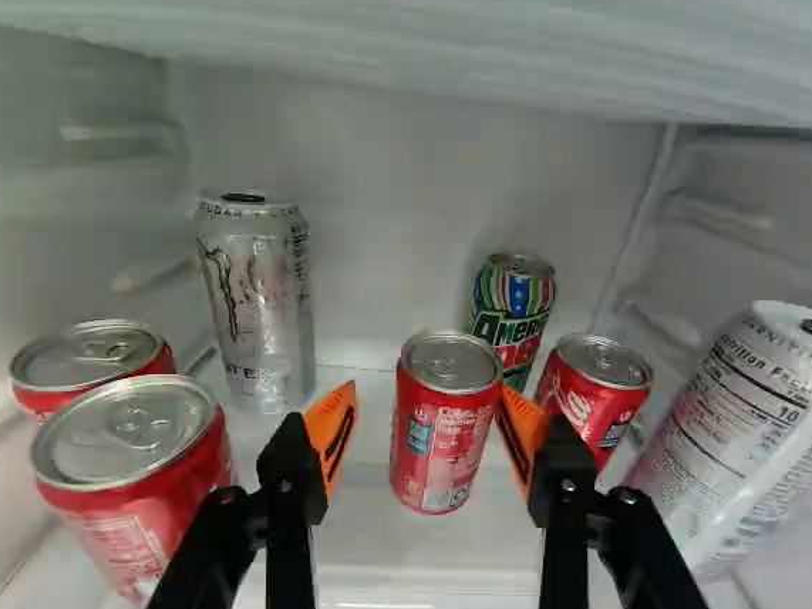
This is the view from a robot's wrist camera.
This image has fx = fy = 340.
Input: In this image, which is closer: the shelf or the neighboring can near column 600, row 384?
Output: neighboring can
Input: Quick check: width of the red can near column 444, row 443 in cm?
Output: 5.2
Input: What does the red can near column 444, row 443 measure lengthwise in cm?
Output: 11.0
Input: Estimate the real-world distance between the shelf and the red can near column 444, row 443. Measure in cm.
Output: 8.8
